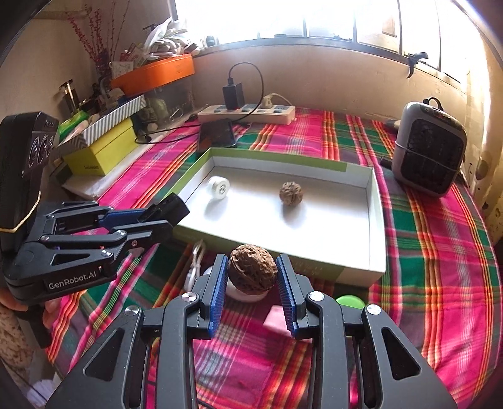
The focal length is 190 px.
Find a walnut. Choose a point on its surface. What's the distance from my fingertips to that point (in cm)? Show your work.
Where the fingertips would meet: at (251, 264), depth ≈ 12.9 cm
Walnut: at (252, 270), depth ≈ 10.3 cm
Forward = object depth - fingertip depth = 10.3 - 12.9 = -2.6 cm
Right of the fingertips ≈ 0.0 cm
Down from the fingertips ≈ -0.4 cm
Distance = √(forward² + right² + down²) = √((-2.6)² + 0.0² + (-0.4)²) = 2.6 cm
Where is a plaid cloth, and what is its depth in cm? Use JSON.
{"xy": [250, 374], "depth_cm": 11.4}
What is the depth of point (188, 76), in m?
0.481
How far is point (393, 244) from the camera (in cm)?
17.4
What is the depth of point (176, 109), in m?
0.531
